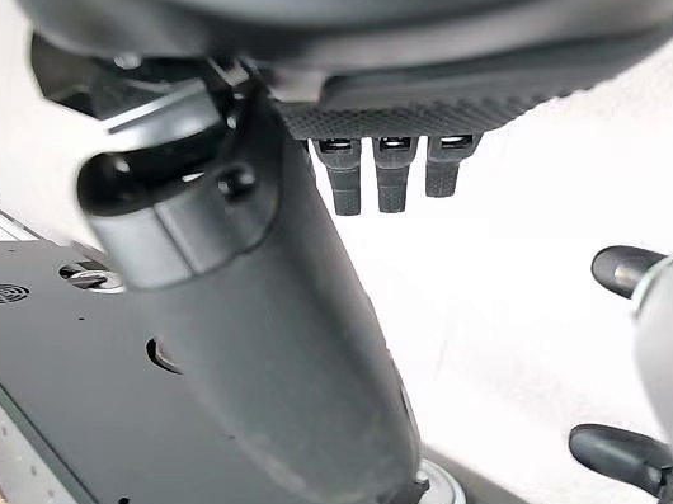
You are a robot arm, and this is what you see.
> Please verify whether the lens is less than 1 meter from point (474, 257). Return a boolean.
true
> Compute the depth of point (412, 305) in camera coordinates. Tell me briefly.
Point (412, 305) sits about 0.610 meters away.
> Which one is more in the foreground, point (617, 386) or point (526, 108)? Tell me briefly.
Point (526, 108) is in front.
> Who's farther from the camera here, point (558, 460) or point (272, 316)? Tell me briefly.
Point (558, 460) sits farther back.
> At what distance from the camera does point (544, 184) appear? Tell me briefly.
It's 0.504 meters away.
> If you stretched a string from point (544, 184) straight to point (617, 386), how long would it be? Tell me briefly.
Looks like 0.273 meters.
